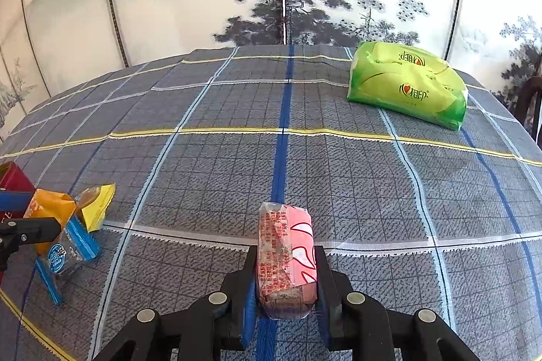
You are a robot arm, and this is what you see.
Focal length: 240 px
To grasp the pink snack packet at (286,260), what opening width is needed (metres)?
It measures about 0.024 metres.
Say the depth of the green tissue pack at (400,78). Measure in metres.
Maybe 0.199 metres.
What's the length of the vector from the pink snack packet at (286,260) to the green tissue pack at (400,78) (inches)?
About 8.2 inches.
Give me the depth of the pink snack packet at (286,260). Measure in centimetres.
Somewhere near 9.6 centimetres.
